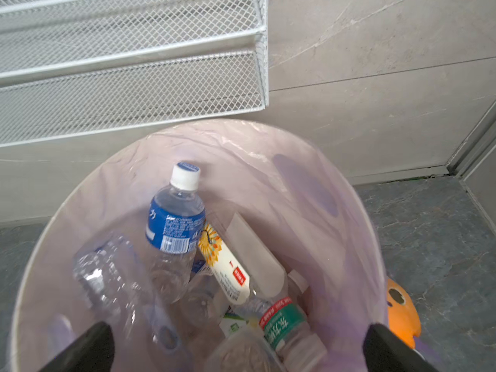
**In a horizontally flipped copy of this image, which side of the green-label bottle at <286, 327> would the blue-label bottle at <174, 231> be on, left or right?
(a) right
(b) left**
(a) right

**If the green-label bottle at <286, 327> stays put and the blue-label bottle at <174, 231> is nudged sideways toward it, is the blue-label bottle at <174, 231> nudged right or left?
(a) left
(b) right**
(b) right

